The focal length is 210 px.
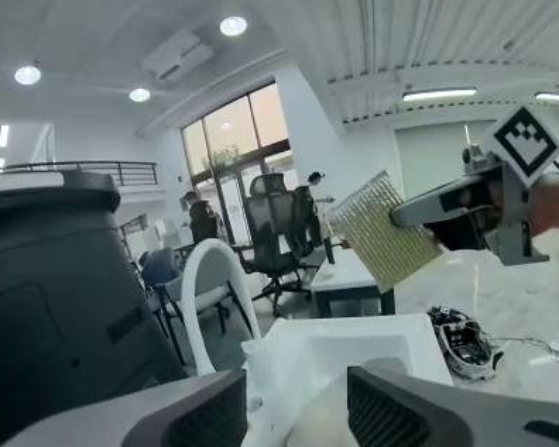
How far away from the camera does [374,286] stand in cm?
91.5

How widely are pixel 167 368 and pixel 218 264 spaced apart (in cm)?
84.6

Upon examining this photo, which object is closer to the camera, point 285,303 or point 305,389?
point 305,389

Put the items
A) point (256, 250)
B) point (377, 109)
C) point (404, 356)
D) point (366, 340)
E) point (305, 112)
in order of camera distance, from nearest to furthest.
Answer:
point (404, 356)
point (366, 340)
point (256, 250)
point (377, 109)
point (305, 112)

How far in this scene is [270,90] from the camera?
5449 millimetres

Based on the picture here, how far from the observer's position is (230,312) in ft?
6.69

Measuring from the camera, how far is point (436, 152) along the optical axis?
14.284 ft

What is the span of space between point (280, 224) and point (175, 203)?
222.23 inches

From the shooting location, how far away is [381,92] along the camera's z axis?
10.932 feet

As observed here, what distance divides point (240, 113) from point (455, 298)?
629.8 cm

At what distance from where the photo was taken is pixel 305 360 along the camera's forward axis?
511 millimetres

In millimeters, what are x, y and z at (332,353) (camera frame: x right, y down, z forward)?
(149, 369, 522)

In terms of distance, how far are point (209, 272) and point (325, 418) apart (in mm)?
993

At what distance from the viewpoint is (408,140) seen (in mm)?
4531

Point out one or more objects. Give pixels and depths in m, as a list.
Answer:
- pan (323, 443): 0.302 m

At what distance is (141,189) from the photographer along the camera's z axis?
5899mm

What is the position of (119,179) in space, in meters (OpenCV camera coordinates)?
(-4.395, -1.359, 5.325)

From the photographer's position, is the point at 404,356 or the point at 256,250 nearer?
the point at 404,356
